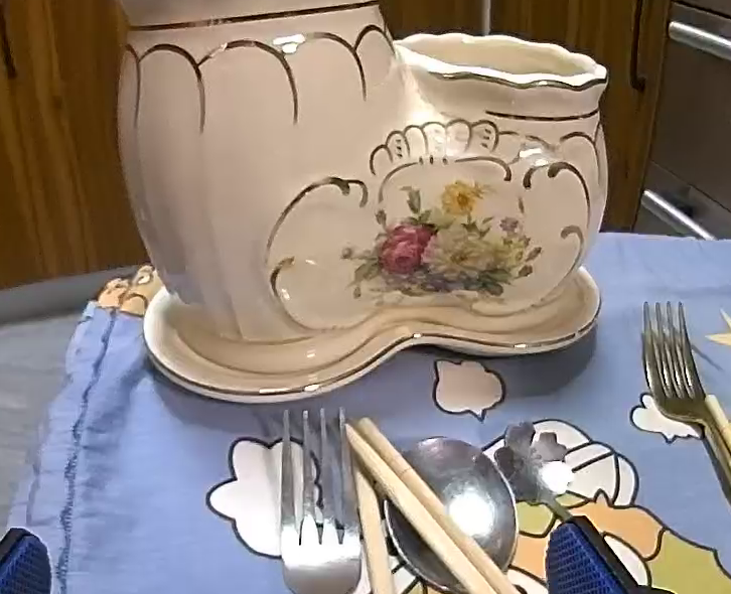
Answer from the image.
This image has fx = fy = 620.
Query: What's the z-distance of the point at (274, 121) from the camera?
Result: About 6.1 in
Query: Tell me how far into the scene the point at (276, 438) sits, measured from the camera.
Result: About 8.1 in
Query: Tell me which of the point at (549, 97) and the point at (139, 354) sits nearer to the lens.
Result: The point at (549, 97)
Query: Check whether the distance from the camera to the point at (279, 503) exceeds 9.3 in.
Result: No
Query: How far is the point at (279, 503) located from the point at (139, 354)?
Result: About 3.4 in
Query: Quick one: depth of the point at (510, 166)?
Result: About 7.3 in
